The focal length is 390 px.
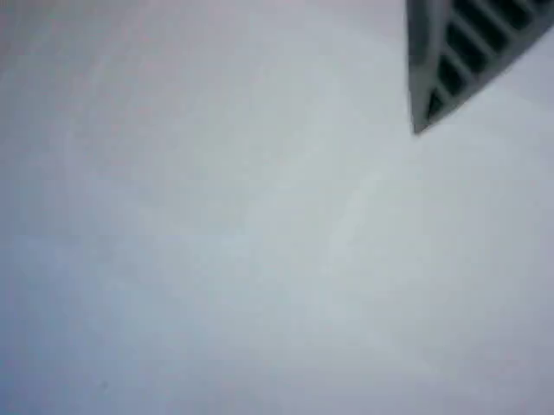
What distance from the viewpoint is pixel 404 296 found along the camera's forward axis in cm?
20.7

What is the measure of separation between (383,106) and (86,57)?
14.2 cm

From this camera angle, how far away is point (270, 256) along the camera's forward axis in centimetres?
20.4

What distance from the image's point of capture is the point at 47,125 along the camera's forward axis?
19.2 centimetres

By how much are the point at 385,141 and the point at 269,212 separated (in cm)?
6.7

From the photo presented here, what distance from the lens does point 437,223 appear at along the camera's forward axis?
19.9 cm

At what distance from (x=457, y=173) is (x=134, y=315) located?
0.599 feet

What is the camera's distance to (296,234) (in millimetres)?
201

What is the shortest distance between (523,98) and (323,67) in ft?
0.314

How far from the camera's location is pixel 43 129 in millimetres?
192

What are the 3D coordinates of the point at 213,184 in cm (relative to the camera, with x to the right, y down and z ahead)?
(-3.2, -1.2, 19.7)

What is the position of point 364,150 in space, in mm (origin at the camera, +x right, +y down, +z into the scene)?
(43, -28, 192)

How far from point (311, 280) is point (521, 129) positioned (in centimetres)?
12.6

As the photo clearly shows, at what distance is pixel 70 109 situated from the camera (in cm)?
19.0

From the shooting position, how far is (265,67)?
18.5 centimetres

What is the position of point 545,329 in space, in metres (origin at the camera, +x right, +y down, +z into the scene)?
(0.144, 0.065, 0.208)

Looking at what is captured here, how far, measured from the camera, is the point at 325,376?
21.6 centimetres

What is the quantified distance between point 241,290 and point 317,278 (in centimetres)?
4.1
